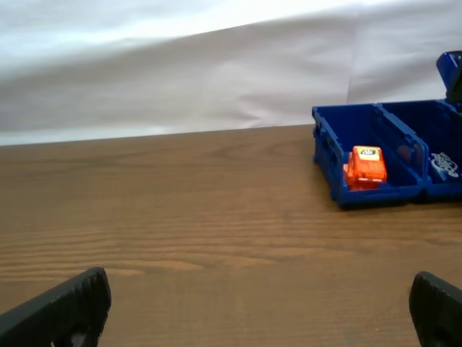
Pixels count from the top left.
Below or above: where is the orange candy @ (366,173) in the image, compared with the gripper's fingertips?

above

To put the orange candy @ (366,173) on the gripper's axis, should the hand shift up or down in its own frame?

down

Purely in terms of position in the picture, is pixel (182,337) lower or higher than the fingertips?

lower

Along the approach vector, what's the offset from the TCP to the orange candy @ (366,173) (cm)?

28.6 cm

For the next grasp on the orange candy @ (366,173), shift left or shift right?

right

